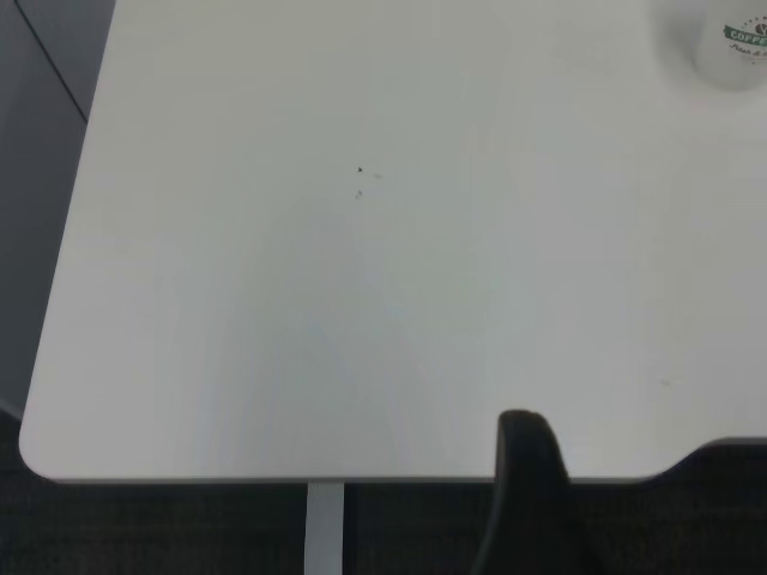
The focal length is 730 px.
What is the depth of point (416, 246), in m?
0.532
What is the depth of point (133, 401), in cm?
48.9
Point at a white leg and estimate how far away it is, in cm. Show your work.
Location: (324, 527)
Opposite edges: (306, 527), (343, 529)
Size in the image = √((343 − 306)² + (529 − 527)²) = 37 px
Real size ≈ 6.4 cm
Depth = focal length × real size ÷ size in the image = 730 × 6.4 ÷ 37 = 126.3 cm
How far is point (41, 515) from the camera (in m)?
1.329
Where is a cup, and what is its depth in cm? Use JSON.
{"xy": [734, 49], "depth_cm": 55.7}
